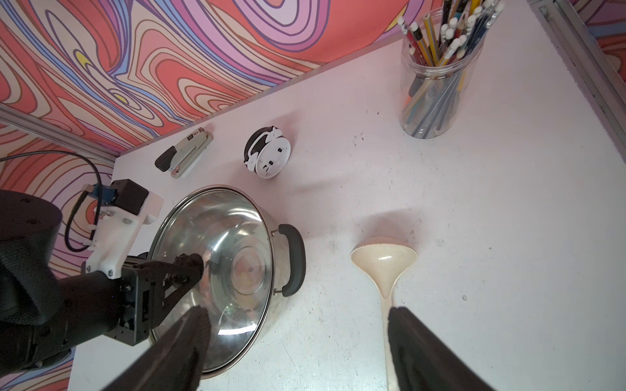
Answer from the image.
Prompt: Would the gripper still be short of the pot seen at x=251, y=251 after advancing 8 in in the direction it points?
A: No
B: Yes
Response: B

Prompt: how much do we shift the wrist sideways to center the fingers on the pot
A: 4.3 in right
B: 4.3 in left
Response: B

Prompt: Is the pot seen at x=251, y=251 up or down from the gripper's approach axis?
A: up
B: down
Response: B

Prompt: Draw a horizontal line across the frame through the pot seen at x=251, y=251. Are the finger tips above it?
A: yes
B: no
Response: B

